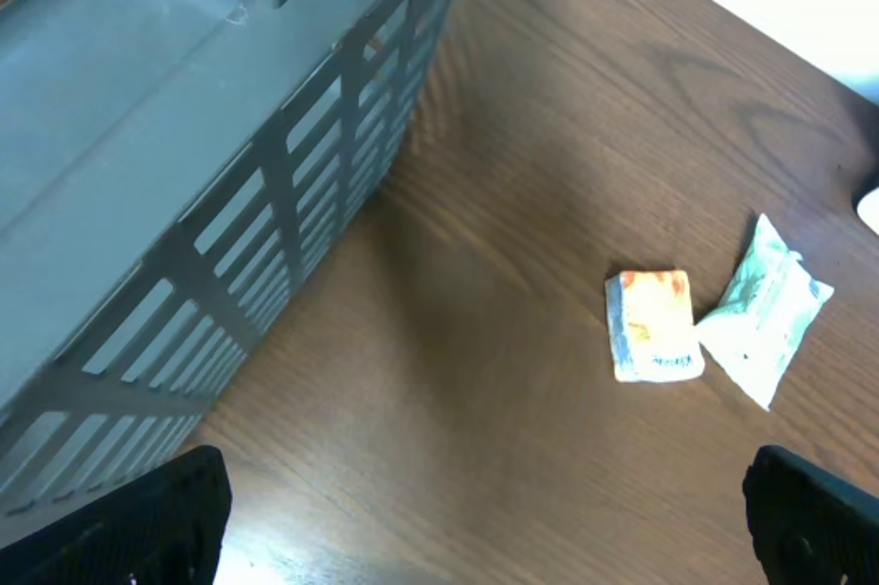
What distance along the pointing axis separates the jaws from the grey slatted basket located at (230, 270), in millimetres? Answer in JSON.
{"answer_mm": 91}
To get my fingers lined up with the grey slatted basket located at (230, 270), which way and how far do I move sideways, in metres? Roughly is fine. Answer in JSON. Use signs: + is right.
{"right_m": -0.08}
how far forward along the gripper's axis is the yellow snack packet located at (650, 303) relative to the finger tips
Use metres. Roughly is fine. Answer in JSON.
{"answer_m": 0.26}
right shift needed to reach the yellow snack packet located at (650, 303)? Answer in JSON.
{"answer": true}
